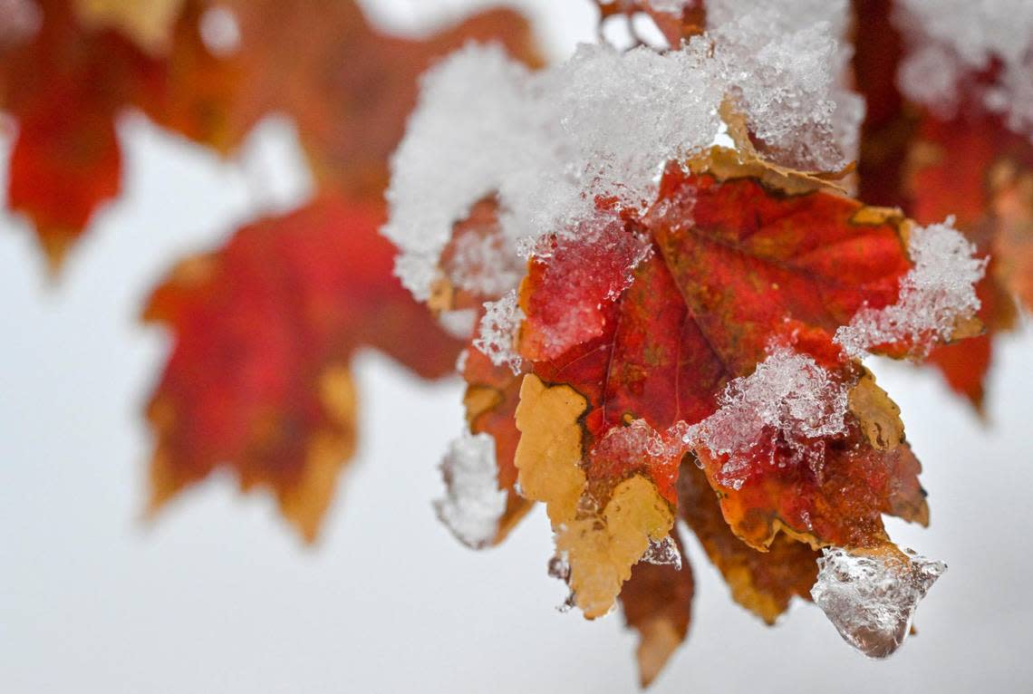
1. The frozen water droplet at [873, 595]: how wide? (Unit: centimetres) Number only.
1.8
2. How far away from the viewer does the frozen water droplet at [873, 595] sit? (Unit: centimetres) Number only.
15.2
